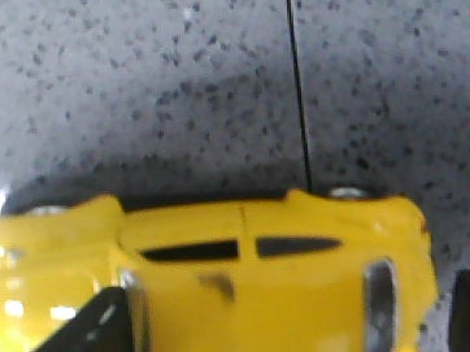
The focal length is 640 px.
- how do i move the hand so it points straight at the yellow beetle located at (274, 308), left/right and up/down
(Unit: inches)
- left: 0.2 inches, up: 0.2 inches
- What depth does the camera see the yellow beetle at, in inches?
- 4.4 inches
